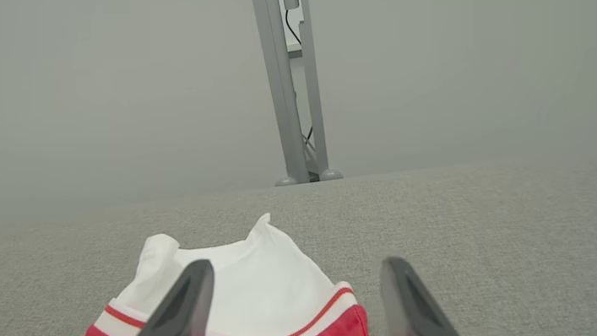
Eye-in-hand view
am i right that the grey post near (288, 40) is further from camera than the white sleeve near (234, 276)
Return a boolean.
true

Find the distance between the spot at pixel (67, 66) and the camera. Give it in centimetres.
63.8

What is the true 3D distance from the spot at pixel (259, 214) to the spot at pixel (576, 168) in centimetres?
27.2

